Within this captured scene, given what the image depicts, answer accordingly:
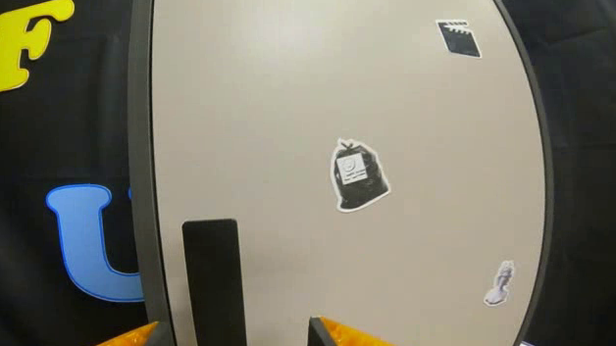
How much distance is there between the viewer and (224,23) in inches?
7.89

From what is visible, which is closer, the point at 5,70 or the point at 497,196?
the point at 497,196

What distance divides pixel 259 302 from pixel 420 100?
0.198m

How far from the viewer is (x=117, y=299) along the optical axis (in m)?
0.546

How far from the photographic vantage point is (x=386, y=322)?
214 millimetres

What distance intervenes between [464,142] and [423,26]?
0.371 feet

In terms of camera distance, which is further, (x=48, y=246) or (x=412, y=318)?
(x=48, y=246)

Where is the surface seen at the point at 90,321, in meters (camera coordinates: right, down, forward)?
(-0.468, 0.385, 0.524)

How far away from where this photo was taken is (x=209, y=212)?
0.190 metres

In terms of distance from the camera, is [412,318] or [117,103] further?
[117,103]

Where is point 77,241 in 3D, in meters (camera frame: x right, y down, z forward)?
(-0.473, 0.164, 0.531)

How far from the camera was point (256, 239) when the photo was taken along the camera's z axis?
19.5 cm

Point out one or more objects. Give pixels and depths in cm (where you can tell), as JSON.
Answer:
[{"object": "dark upright handle", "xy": [215, 308]}, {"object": "shoe cabinet door", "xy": [350, 216], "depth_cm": 20.9}]

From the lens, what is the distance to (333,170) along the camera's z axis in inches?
8.19

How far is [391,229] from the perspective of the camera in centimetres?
21.5

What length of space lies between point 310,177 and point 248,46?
4.35 inches

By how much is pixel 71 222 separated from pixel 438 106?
685 mm

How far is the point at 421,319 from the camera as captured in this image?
8.69 inches
